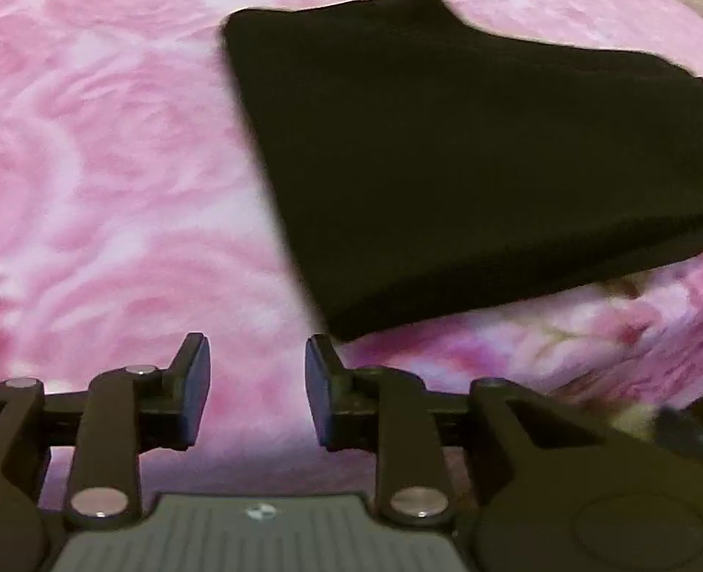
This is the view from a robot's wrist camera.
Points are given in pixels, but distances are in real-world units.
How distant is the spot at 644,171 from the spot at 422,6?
204 mm.
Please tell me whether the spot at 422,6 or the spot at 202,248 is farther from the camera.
The spot at 422,6.
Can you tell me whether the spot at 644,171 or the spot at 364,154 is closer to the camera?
The spot at 364,154.
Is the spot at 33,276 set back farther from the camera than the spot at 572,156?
No.
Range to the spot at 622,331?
299 mm.
